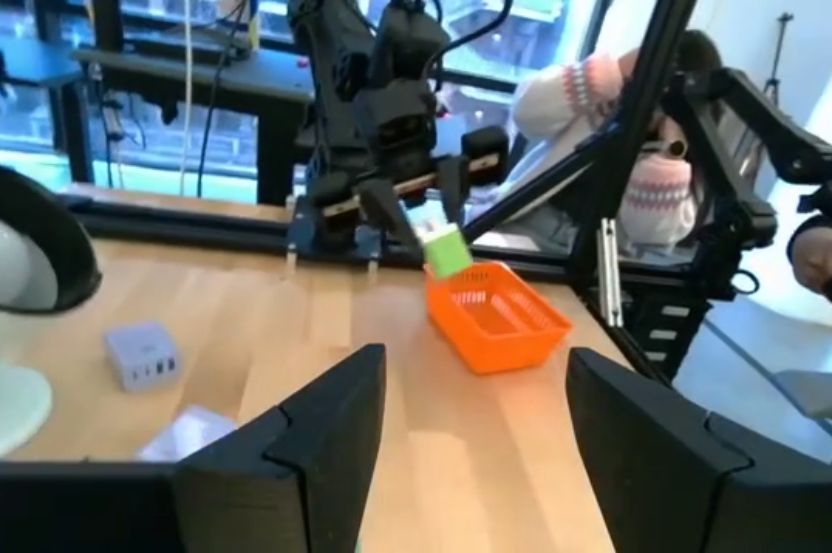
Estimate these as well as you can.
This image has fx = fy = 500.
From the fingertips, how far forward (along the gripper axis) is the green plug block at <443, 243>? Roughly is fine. 294 mm
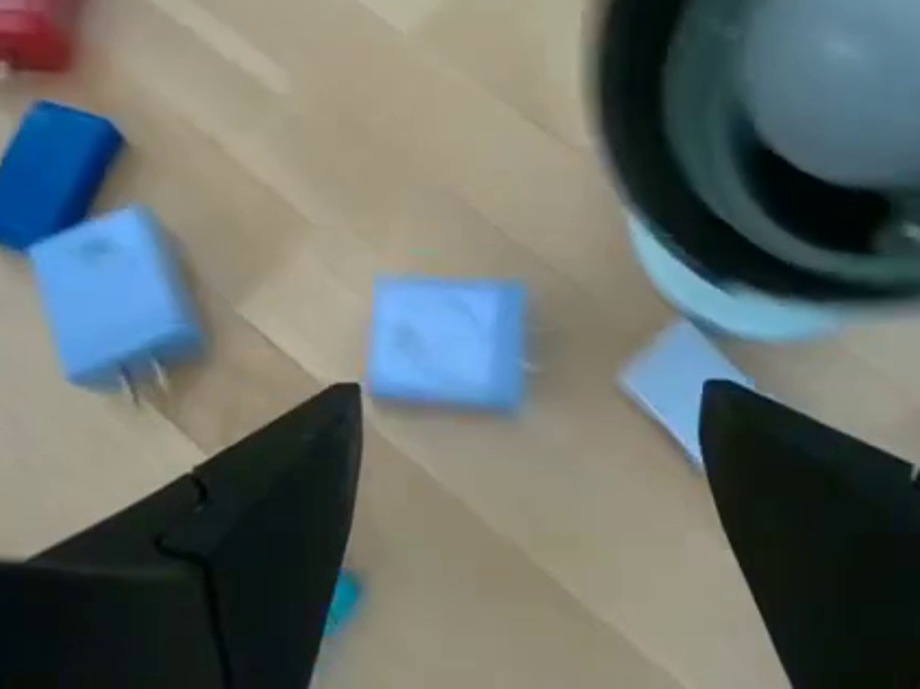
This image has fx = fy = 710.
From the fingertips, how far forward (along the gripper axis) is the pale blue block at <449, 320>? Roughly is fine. 139 mm
